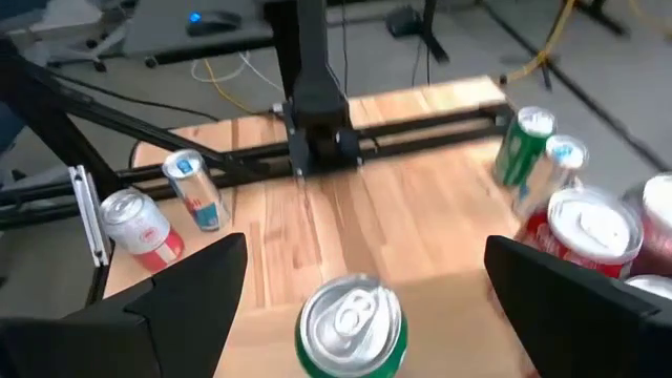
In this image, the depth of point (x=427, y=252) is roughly 19.8 inches.
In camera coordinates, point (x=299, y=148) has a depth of 24.1 inches.
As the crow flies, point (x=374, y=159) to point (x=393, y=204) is 4.1 inches.
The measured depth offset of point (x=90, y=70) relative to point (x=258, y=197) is 72.2 inches.
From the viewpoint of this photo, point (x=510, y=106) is 26.3 inches away.
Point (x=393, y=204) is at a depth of 22.0 inches.
